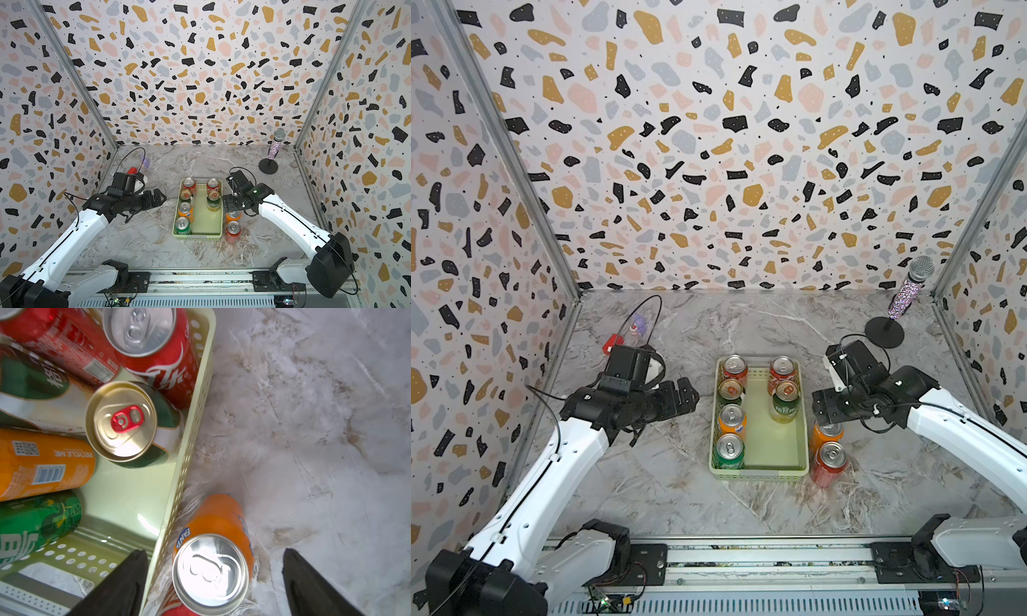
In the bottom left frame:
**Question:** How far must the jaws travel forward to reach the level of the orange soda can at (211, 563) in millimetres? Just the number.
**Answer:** 18

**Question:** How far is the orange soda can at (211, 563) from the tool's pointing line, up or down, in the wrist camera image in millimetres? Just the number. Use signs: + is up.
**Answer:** -30

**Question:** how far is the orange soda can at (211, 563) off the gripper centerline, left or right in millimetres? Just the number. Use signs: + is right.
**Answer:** -3

